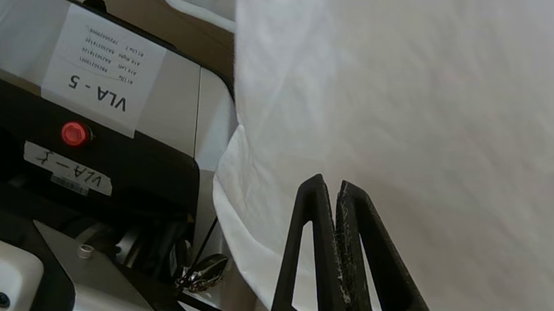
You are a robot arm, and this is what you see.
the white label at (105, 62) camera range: 0.41 m
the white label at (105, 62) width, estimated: 0.11 m
